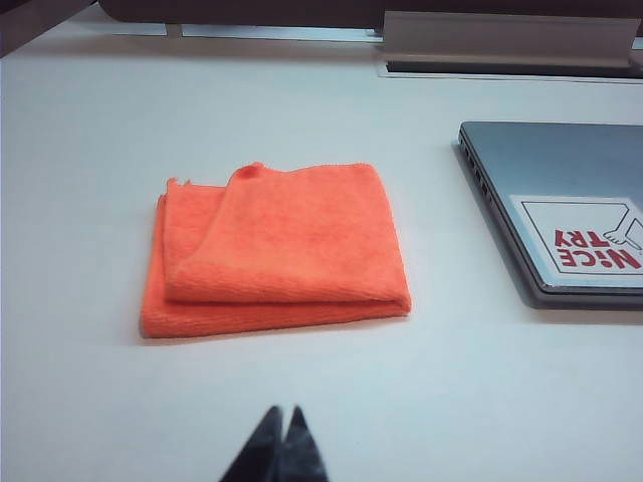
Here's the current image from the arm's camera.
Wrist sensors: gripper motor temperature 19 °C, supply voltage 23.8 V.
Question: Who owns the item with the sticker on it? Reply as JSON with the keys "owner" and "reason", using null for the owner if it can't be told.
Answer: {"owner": null, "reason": "The photo does not show who owns it."}

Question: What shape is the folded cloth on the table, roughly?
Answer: The folded cloth is roughly rectangular.

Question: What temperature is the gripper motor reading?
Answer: 19 °C

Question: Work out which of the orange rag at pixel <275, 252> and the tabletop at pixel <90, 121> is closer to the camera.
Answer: orange rag

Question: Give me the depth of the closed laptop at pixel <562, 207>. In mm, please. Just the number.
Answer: 332

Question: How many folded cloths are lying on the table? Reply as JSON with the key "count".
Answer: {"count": 1}

